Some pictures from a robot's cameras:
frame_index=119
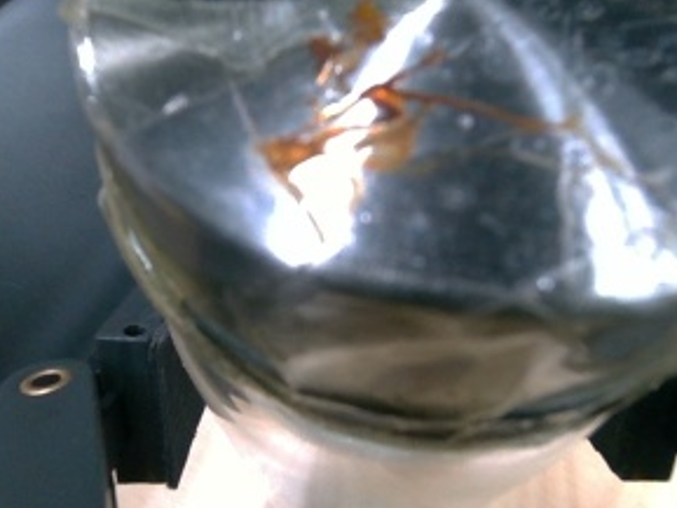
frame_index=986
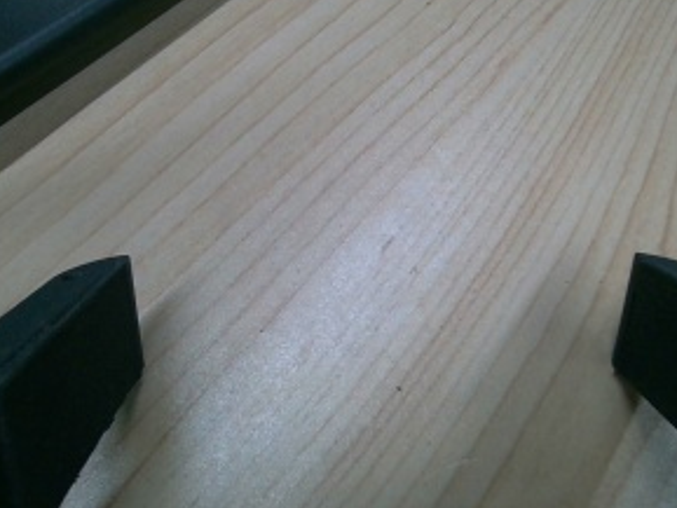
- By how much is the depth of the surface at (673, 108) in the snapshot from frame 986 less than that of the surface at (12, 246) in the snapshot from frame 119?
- 1.3 inches
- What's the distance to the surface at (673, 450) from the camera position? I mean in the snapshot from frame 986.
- 4.1 inches
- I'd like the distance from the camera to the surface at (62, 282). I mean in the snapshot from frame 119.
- 7.0 inches
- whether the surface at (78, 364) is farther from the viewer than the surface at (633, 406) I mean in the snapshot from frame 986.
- No
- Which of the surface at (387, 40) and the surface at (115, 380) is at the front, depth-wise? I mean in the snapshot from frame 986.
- The surface at (115, 380)
